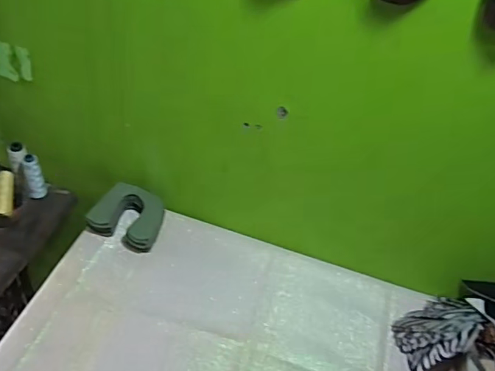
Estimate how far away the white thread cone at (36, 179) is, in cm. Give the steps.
Opposite edges: (26, 153), (41, 199)
Physical size ≈ 11.3 cm
Size in pixels = sqrt((41 - 26)^2 + (199 - 153)^2) = 48 px
Focal length ≈ 470 px
Depth = focal length * physical size / size in pixels = 470 * 11.3 / 48 = 110.6 cm
